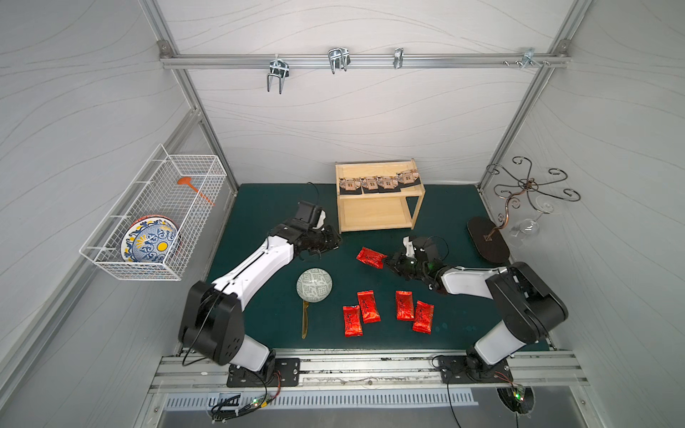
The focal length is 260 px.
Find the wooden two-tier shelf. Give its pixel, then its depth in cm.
(396, 210), 112.4 cm
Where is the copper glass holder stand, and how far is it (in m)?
(489, 238), 1.025 m
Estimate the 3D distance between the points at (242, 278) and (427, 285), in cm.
48.9
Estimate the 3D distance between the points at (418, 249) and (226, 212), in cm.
89.1
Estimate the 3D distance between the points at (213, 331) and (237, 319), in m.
0.042
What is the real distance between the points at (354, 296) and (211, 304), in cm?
50.4
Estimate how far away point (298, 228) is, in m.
0.672
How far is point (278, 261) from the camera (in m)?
0.554
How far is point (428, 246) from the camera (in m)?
0.735
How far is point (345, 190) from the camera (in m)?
0.922
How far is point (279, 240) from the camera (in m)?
0.592
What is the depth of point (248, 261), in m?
0.519
